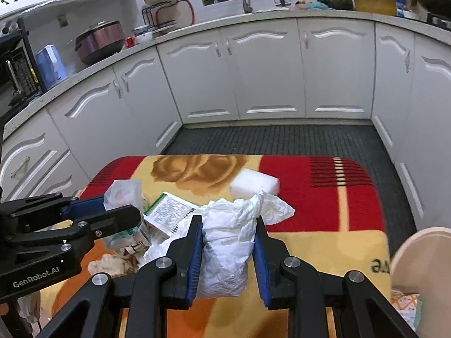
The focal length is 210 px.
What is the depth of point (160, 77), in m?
1.302
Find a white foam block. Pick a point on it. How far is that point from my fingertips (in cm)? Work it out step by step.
Where the fingertips would meet: at (224, 227), depth ≈ 12.9 cm
White foam block: at (248, 182), depth ≈ 28.8 cm
Forward = object depth - fingertip depth = 28.8 - 12.9 = 15.9 cm
Right of the fingertips ≈ 3.4 cm
Down from the fingertips ≈ -1.7 cm
Straight-line distance = sqrt(forward^2 + right^2 + down^2) = sqrt(15.9^2 + 3.4^2 + (-1.7)^2) = 16.3 cm
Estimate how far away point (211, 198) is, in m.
0.323
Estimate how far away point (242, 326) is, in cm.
17.3
